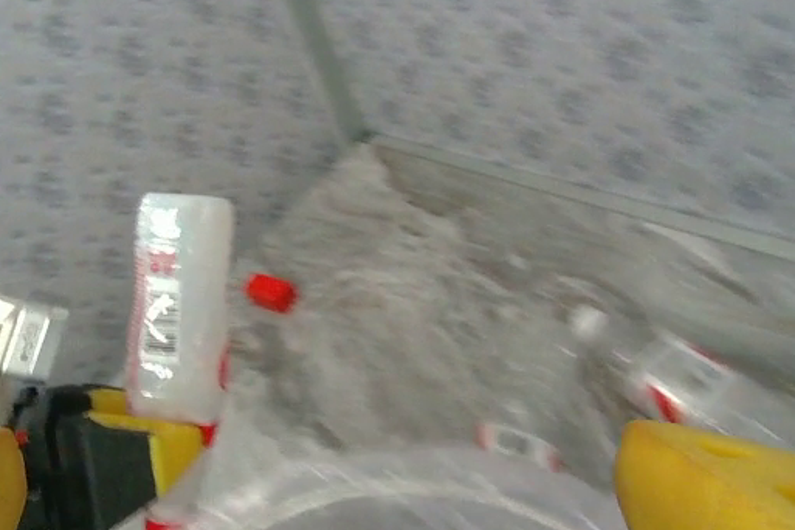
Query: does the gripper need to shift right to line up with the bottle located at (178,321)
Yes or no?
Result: No.
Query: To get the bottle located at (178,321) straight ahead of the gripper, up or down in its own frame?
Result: Down.
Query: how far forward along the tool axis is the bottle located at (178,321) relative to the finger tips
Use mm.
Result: 211 millimeters.
